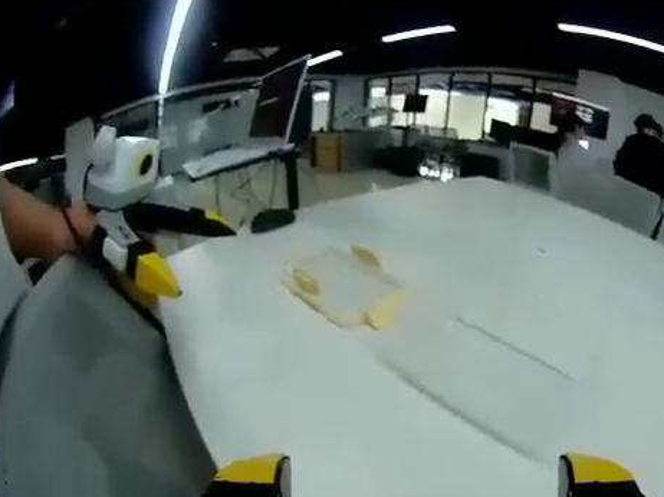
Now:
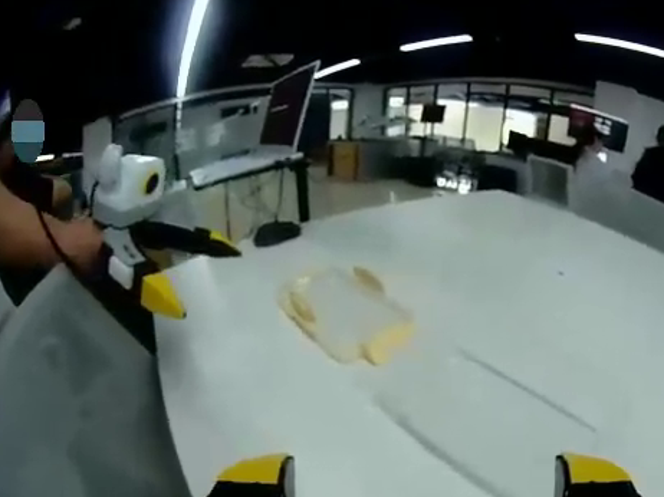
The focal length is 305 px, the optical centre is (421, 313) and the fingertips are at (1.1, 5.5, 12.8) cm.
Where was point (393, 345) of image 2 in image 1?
[393, 312]
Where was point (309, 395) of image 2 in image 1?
[317, 357]
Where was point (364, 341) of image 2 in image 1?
[365, 309]
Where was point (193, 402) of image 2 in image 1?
[204, 373]
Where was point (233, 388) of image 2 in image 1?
[243, 356]
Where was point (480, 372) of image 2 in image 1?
[474, 335]
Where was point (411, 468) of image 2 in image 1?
[417, 416]
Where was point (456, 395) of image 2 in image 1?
[452, 354]
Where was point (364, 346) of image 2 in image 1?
[365, 314]
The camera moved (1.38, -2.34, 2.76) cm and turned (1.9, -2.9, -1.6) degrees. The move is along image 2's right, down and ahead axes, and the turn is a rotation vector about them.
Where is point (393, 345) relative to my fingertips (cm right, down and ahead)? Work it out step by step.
Same point in image 1: (393, 312)
Lens distortion: small
Corrected for the turn = (393, 312) rotated by (-1.9, 2.9, 1.6) degrees = (408, 322)
Disparity in y = 322 - 345 = -23 px
Pixels from centre = 322 - 313 = 9 px
Depth = (focal length * move down - pixels from centre * move ahead) / disparity = (305 * (-2.34) - 9 * 2.76) / (-23) = (-713.7 - 24.84) / (-23) = -738.54 / (-23) = 32.1 cm
Right of the camera = (x - centre x) * depth / focal length = (393 - 421) * 32.1 / 305 = -2.9 cm
Down from the camera = (y - centre y) * depth / focal length = (345 - 313) * 32.1 / 305 = 3.4 cm
From the fingertips = (right, down, depth) - fingertips = (-2.9, 3.4, 32.1) - (1.1, 5.5, 12.8) = (-4.0, -2.1, 19.3) cm
Would closing now pinch that exact spot? no
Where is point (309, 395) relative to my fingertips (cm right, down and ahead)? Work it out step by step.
Same point in image 1: (317, 357)
Lens distortion: too large to triangulate
Depth by eye ~ 25.2 cm
Right of the camera ~ -9.9 cm
Down from the camera ~ 7.4 cm
From the fingertips = (right, down, depth) - fingertips = (-9.9, 7.4, 25.2) - (1.1, 5.5, 12.8) = (-11.0, 1.9, 12.4) cm
Would closing now pinch that exact spot? no
